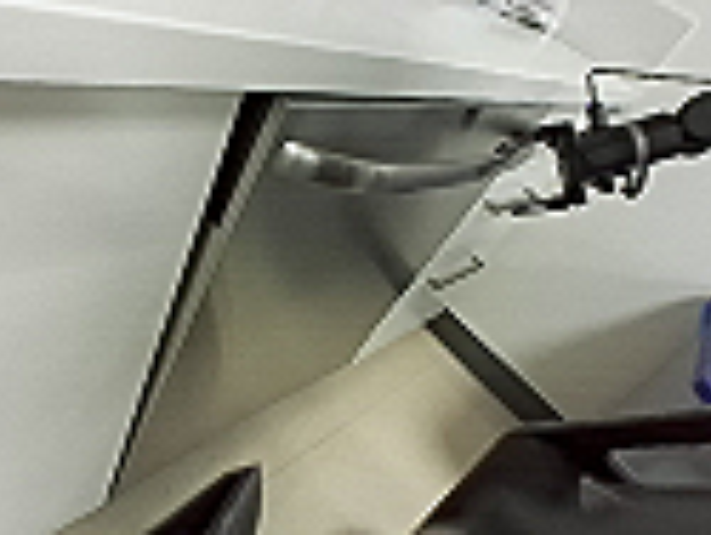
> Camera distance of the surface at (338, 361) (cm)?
116.9 cm
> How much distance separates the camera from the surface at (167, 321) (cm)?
53.4 cm
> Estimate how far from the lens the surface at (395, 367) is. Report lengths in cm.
149.4 cm
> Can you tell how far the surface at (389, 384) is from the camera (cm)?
143.3 cm
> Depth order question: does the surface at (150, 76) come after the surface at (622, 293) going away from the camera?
No
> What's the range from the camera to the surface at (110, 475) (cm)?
73.0 cm
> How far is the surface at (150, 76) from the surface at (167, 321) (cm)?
32.2 cm
